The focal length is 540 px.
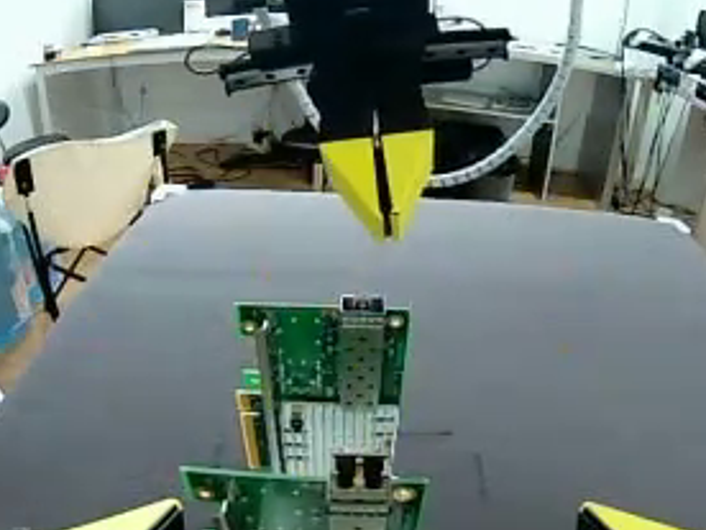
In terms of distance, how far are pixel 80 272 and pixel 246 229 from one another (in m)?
1.53

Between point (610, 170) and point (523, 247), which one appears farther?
point (610, 170)

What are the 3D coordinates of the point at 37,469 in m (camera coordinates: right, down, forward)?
(-0.208, 0.127, 0.288)

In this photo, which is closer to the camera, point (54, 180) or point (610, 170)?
point (54, 180)

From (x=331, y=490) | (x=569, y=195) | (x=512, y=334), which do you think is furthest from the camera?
(x=569, y=195)

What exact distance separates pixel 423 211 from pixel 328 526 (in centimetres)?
51.6

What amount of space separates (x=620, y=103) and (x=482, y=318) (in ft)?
8.72

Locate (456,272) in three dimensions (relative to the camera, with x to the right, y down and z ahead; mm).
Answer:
(99, 7, 508)

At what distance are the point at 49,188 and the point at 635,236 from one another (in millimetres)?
1295

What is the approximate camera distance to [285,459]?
22.7 centimetres

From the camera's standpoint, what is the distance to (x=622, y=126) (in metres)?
2.39

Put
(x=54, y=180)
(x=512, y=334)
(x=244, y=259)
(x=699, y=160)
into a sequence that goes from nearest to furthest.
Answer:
(x=512, y=334) → (x=244, y=259) → (x=54, y=180) → (x=699, y=160)

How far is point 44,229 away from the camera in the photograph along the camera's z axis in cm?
128.1

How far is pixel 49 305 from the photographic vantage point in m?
1.44

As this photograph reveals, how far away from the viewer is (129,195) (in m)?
1.38

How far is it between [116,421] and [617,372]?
0.38 meters

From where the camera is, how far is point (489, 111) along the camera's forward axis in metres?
2.45

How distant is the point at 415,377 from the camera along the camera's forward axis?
1.251 feet

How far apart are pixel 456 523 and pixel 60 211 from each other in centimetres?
134.1

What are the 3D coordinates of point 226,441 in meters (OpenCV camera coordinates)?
(-0.082, 0.111, 0.323)

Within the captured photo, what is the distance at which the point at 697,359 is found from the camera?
397 millimetres

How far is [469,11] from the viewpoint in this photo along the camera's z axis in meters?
2.60

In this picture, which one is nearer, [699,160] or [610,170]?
[699,160]
